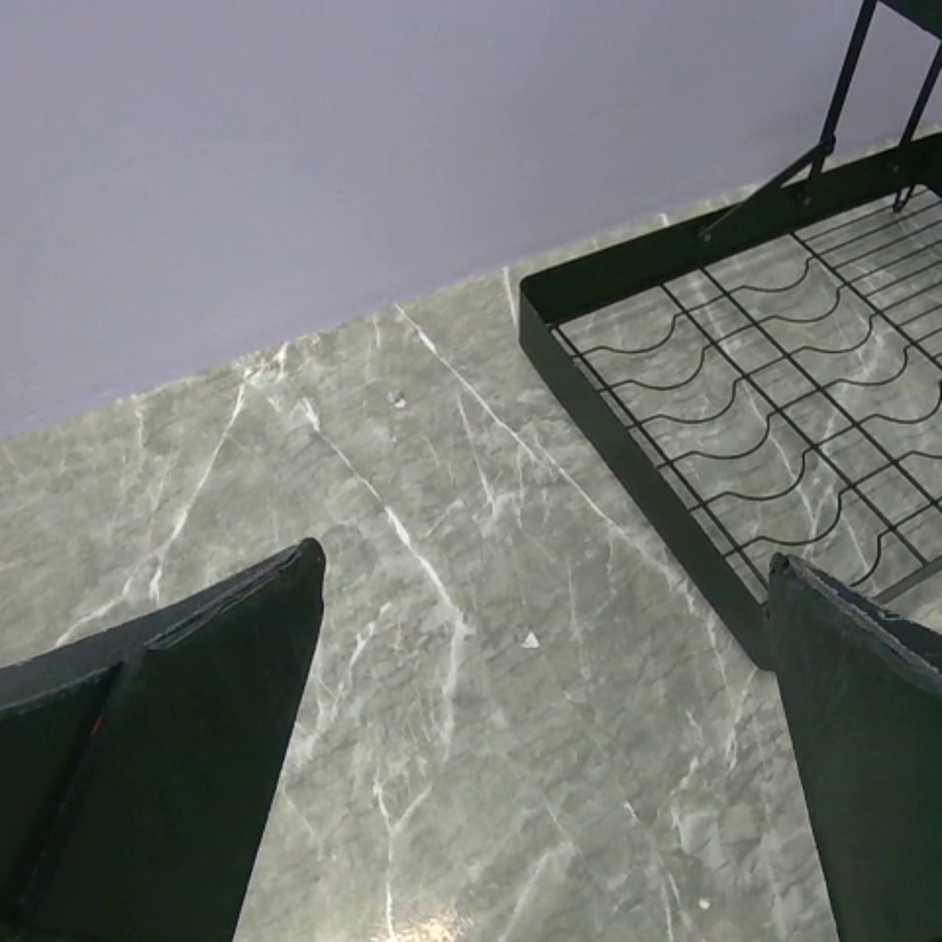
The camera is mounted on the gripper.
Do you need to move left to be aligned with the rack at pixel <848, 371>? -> no
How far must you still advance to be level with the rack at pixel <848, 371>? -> about 32.3 centimeters
